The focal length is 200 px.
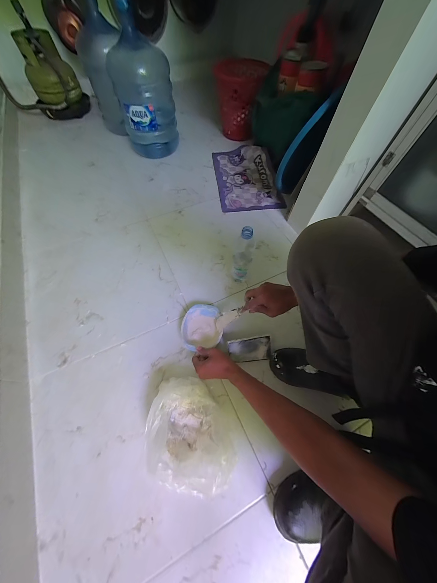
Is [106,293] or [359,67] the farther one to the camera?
[106,293]

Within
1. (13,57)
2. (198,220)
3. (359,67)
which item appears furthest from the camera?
(13,57)

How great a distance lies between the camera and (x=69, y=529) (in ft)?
1.38

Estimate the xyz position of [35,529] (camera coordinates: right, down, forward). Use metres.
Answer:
(-0.386, 0.500, 0.418)

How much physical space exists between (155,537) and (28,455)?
348mm

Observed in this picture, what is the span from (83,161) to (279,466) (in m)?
1.50

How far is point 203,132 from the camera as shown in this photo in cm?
120.5

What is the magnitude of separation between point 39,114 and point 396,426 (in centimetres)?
203.4

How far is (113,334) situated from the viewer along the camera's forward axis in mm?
627

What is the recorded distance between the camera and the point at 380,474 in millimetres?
247

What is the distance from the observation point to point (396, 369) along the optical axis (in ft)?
0.99

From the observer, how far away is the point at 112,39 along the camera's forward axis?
0.88 metres

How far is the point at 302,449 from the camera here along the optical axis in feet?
1.03

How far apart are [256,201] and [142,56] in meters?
0.72

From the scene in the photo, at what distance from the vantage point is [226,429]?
488mm

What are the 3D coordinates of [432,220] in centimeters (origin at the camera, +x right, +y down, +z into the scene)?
(66.3, -22.1, 61.1)

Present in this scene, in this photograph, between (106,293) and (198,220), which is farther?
(198,220)

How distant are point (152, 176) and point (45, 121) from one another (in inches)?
31.69

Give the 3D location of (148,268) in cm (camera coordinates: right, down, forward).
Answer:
(-26.6, -8.8, 74.7)

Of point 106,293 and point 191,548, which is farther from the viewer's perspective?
point 106,293

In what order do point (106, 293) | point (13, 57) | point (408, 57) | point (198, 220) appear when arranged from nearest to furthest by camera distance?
point (408, 57)
point (106, 293)
point (198, 220)
point (13, 57)

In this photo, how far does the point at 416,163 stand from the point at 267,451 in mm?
890

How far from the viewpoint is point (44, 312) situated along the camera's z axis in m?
0.64
